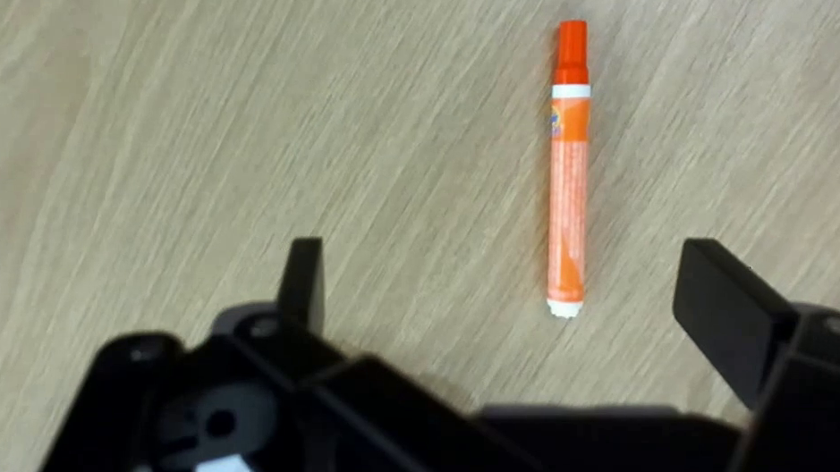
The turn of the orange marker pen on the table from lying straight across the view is 89 degrees.
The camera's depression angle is 80 degrees.
